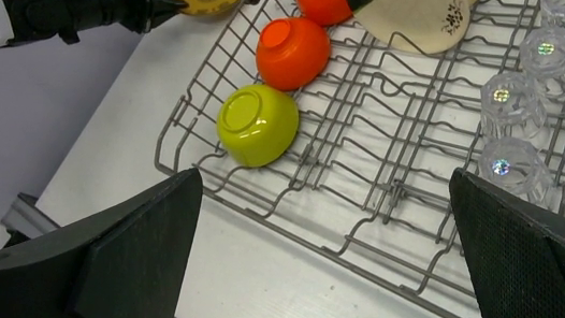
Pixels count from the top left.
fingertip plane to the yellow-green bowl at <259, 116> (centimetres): 24.6
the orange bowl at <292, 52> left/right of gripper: left
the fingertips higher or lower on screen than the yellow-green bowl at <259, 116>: lower
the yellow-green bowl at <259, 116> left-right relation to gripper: left
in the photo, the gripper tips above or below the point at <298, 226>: above
